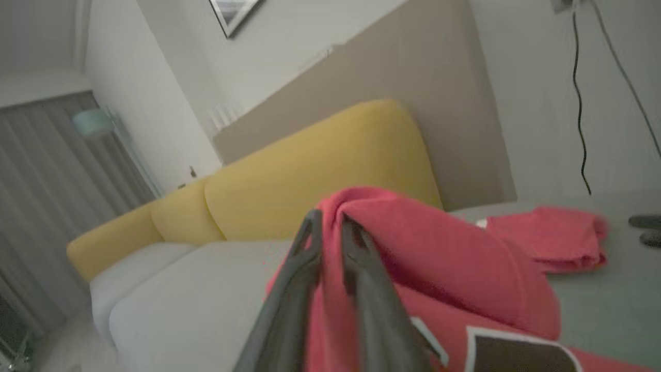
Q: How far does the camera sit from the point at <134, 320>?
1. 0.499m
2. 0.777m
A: 2.
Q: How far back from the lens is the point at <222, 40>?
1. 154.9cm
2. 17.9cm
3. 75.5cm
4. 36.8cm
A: 1.
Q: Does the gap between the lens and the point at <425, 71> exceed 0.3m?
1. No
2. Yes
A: 2.
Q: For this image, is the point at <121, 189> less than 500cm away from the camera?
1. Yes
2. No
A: 1.
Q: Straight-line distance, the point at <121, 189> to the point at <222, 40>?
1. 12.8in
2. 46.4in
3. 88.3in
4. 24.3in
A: 3.
